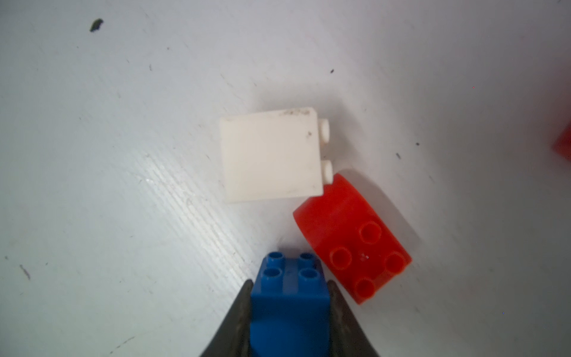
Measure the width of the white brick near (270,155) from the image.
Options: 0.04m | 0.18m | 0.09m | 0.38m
0.04m

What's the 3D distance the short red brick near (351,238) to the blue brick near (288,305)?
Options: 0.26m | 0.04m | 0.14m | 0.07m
0.04m

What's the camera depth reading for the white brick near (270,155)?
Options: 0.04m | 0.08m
0.08m

